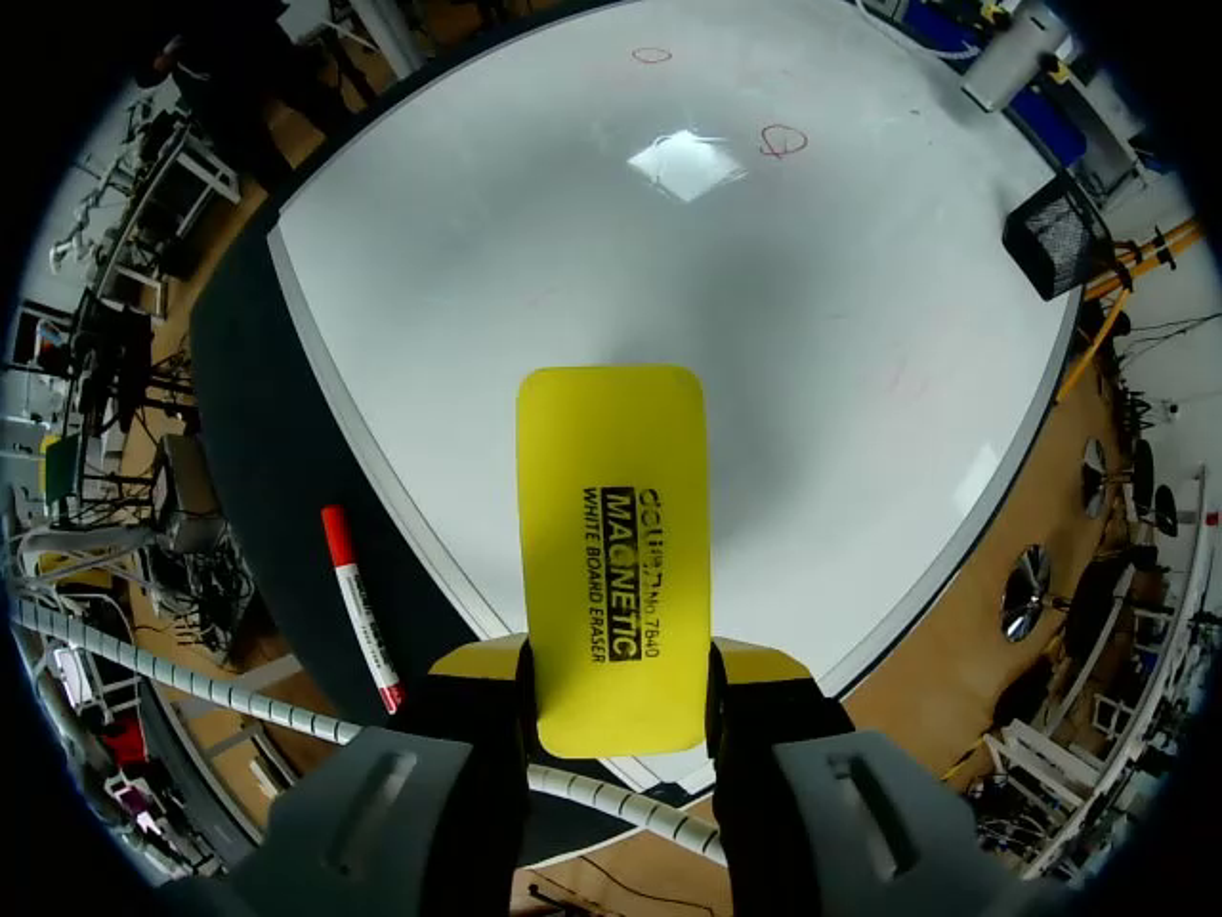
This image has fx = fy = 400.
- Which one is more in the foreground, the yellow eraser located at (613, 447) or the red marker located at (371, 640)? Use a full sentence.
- Of the yellow eraser located at (613, 447) and the red marker located at (371, 640), nearest the camera position is the yellow eraser.
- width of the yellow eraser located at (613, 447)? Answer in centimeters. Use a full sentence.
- The span of the yellow eraser located at (613, 447) from edge to edge is 4.3 cm.
